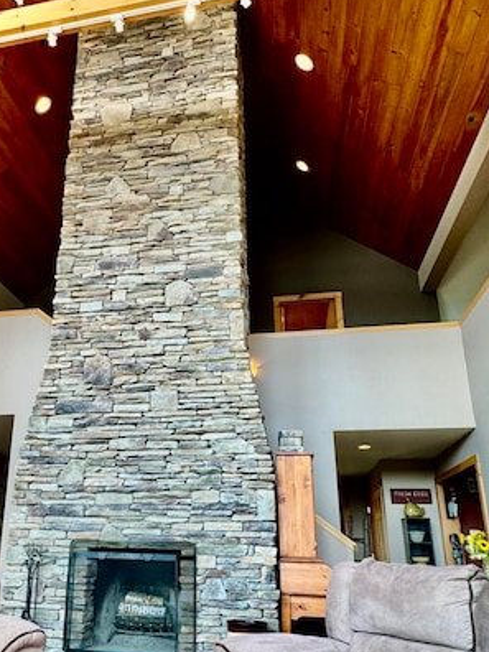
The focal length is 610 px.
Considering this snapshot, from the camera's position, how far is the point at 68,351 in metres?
4.89

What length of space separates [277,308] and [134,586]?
4654 millimetres

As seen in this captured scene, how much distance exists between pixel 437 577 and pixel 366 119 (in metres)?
4.87

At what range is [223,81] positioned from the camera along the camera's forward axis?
5791 millimetres

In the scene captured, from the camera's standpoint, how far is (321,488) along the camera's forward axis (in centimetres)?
581

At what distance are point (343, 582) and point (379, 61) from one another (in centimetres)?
451

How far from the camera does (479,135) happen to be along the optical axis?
19.4 ft

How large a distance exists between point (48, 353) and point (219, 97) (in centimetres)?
282

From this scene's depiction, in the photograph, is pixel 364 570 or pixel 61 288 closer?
pixel 364 570

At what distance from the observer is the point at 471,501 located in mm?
6834

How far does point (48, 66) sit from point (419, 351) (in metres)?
4.87

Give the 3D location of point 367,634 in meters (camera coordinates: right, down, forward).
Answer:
(0.53, 1.37, 2.72)

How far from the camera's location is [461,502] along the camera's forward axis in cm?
705

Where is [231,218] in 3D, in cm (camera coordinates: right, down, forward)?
(-15, -90, 528)

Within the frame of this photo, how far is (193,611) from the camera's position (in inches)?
160

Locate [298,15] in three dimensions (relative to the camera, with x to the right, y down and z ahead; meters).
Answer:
(0.43, -2.78, 5.83)

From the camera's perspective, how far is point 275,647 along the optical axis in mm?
2513

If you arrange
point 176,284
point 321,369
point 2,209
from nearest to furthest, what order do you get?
1. point 176,284
2. point 321,369
3. point 2,209

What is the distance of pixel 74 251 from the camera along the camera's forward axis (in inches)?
209

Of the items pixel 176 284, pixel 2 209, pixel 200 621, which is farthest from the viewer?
pixel 2 209

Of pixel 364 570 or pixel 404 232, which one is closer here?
pixel 364 570

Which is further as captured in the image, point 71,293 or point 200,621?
point 71,293

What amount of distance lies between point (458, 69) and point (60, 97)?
4134 mm
